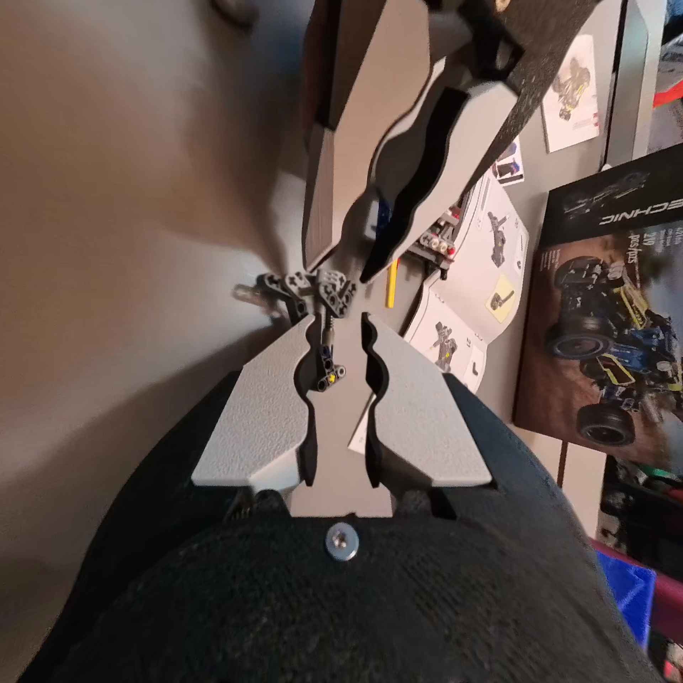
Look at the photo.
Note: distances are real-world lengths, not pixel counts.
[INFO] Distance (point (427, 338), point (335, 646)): 19.8 centimeters
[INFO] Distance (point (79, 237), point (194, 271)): 4.3 centimeters
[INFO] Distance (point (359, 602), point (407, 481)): 2.9 centimeters
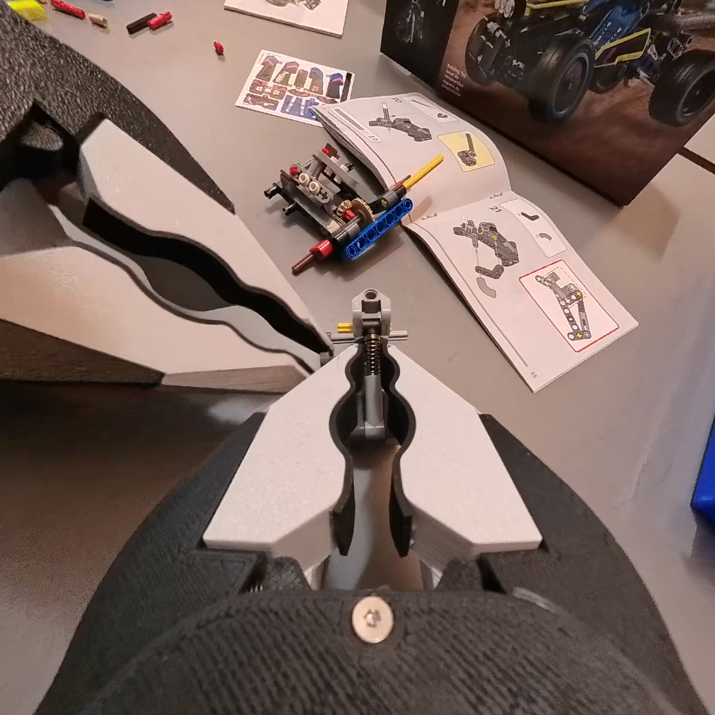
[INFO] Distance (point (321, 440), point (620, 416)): 18.8 centimeters
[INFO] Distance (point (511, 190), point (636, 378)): 16.5 centimeters
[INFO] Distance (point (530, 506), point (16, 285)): 12.5 centimeters
